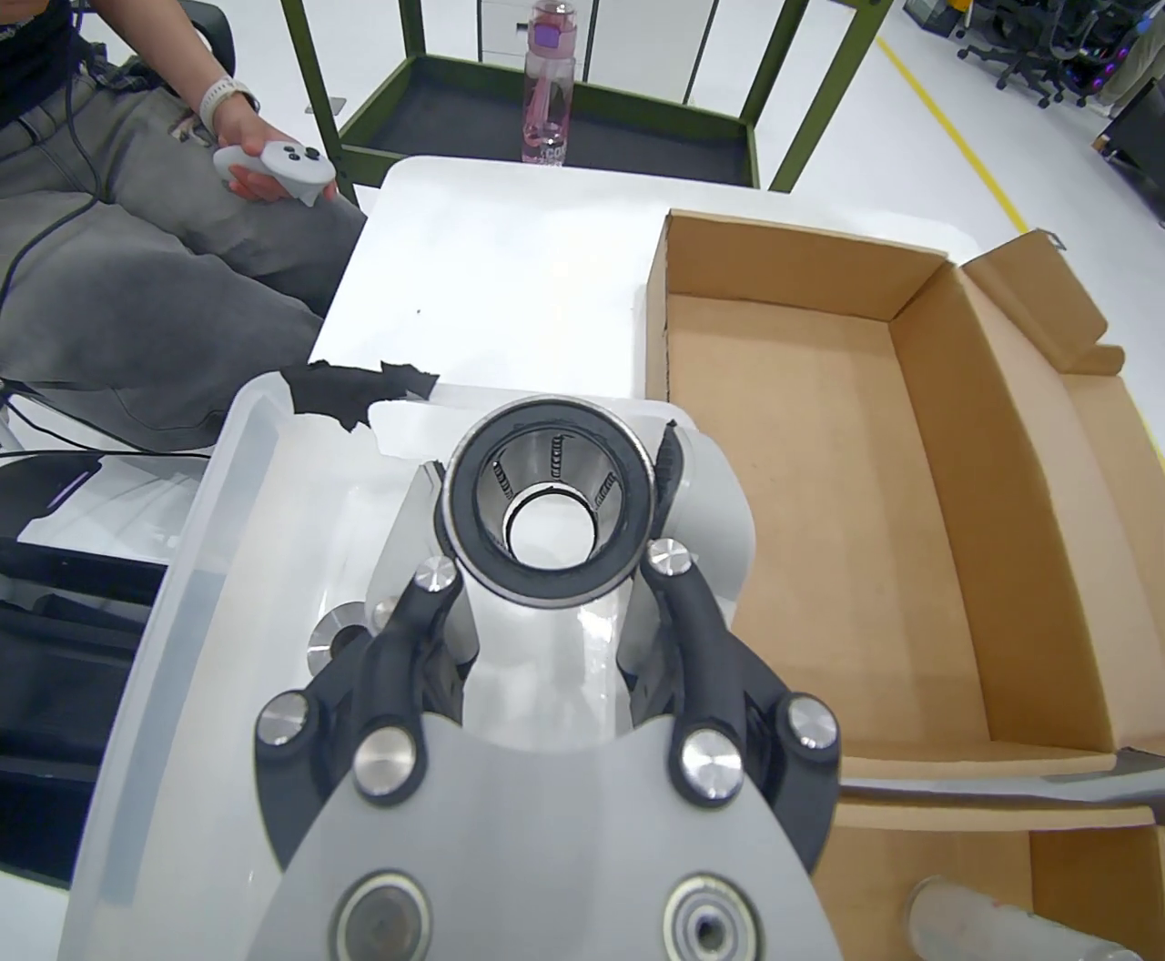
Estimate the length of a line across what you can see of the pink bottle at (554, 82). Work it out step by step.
Physical size: about 7.3 cm
Endpoints: (524, 81), (573, 84)
Size in the image = sqrt((573 - 524)^2 + (84 - 81)^2) = 49 px
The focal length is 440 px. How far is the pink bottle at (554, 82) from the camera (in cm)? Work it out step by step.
Distance = focal length * physical size / size in the image = 440 * 7.3 / 49 = 65.6 cm
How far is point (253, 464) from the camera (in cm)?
18.2
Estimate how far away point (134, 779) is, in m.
0.124
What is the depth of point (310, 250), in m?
0.480
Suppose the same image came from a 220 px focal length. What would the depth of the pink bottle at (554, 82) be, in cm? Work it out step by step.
Distance = focal length * physical size / size in the image = 220 * 7.3 / 49 = 32.8 cm
